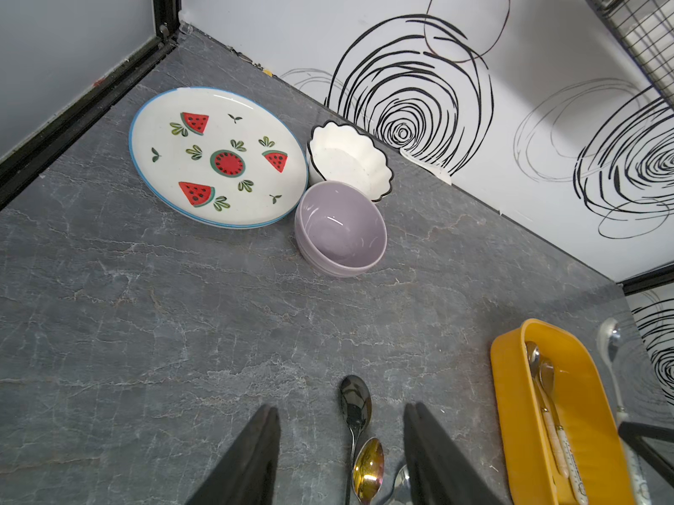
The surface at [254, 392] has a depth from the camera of 27 centimetres.
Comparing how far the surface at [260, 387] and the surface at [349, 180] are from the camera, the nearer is the surface at [260, 387].
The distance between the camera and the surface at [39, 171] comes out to 28 centimetres.
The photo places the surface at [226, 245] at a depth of 33 centimetres.
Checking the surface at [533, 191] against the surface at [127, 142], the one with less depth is the surface at [127, 142].
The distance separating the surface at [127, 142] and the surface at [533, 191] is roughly 73 centimetres.
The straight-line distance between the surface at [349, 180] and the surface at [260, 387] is 30 centimetres.
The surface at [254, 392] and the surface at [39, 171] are 29 centimetres apart.
